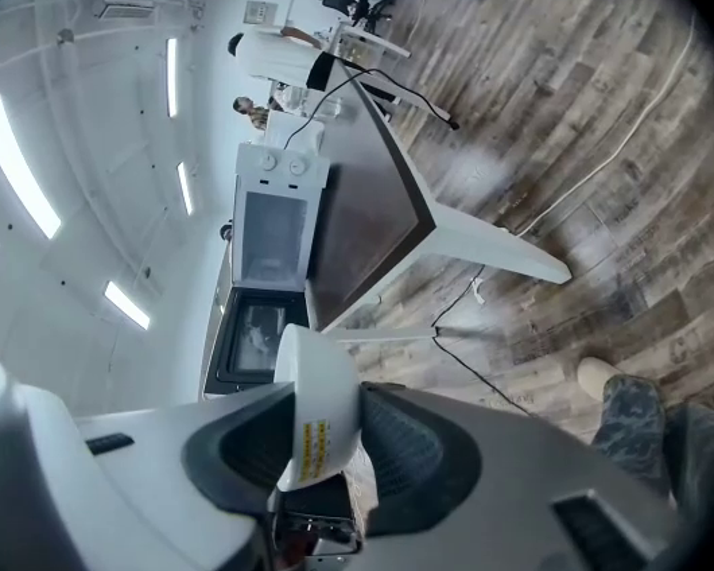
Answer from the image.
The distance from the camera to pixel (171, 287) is 10 feet.
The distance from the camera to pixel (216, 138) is 10 feet.
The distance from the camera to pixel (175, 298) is 10 feet.
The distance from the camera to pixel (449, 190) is 3 feet.
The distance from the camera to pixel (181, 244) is 12 feet.
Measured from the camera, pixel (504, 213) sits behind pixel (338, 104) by 1 foot.
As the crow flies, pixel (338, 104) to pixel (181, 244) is 17 feet.
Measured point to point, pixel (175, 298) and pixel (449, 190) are 15 feet apart.
